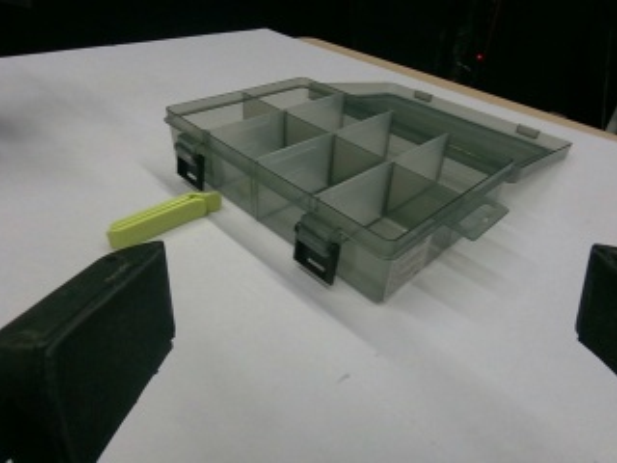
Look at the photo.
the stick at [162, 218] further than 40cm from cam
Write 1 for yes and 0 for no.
0
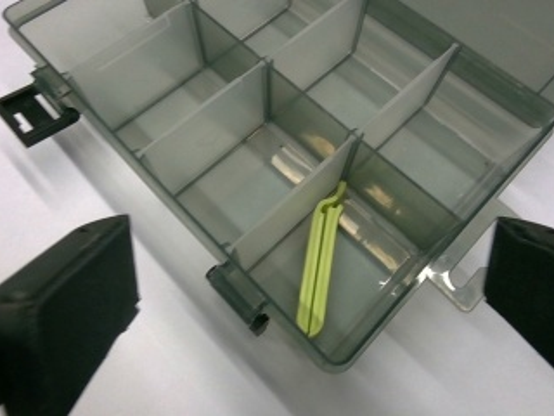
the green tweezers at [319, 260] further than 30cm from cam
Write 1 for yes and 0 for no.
0
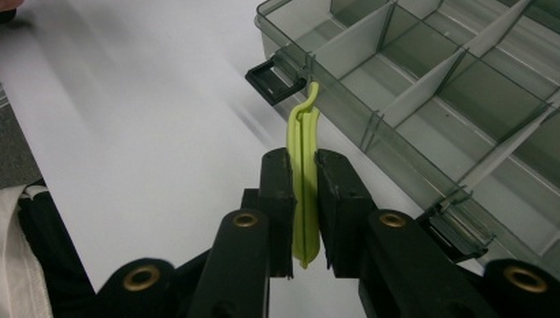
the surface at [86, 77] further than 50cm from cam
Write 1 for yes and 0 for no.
0
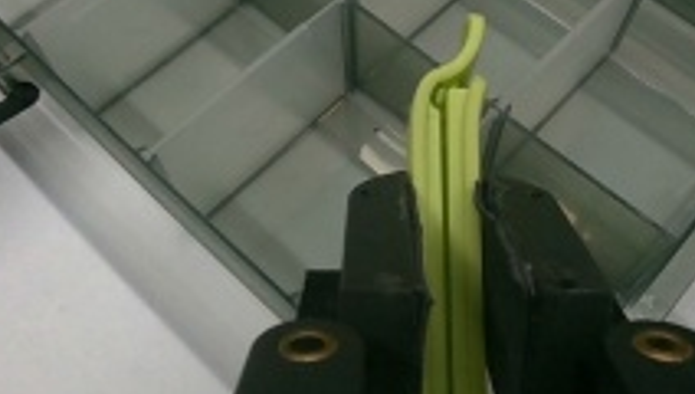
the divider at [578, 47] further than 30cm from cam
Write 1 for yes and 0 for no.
0
